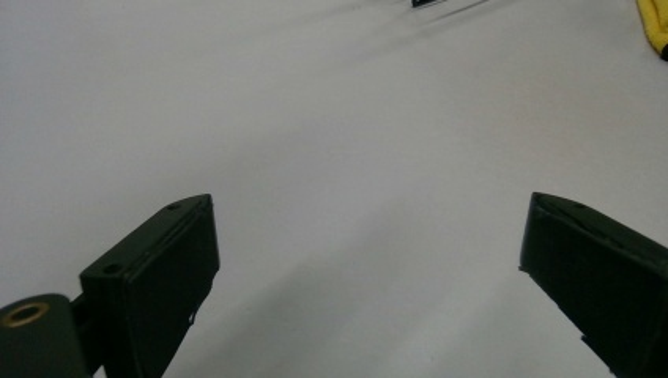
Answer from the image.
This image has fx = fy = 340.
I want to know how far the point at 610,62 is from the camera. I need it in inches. Close to 11.4 in.
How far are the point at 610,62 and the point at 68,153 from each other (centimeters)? Best guess: 39.8 cm.
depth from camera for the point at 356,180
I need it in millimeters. Roughly 179 mm.
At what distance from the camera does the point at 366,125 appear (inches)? Its depth is about 8.1 in.
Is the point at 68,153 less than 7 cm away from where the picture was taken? no
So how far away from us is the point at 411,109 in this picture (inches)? Its depth is about 8.6 in.
